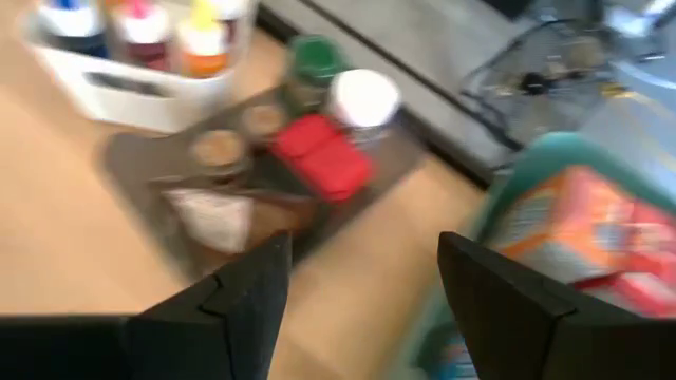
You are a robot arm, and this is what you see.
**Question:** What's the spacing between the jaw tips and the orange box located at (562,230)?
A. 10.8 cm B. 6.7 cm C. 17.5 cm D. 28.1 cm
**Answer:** C.

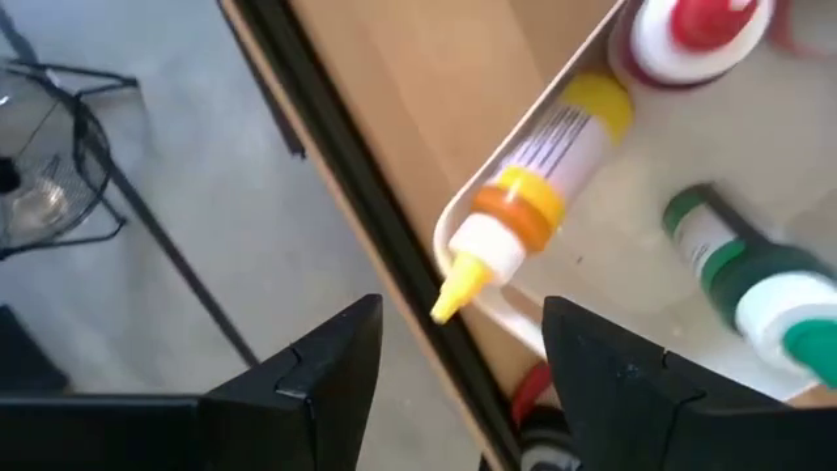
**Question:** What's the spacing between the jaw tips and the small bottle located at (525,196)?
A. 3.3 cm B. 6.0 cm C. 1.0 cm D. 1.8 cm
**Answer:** B.

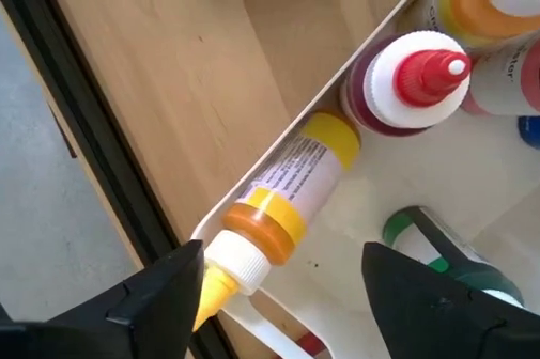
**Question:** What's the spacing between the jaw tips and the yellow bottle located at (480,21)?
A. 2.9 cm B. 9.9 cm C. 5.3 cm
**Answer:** B.

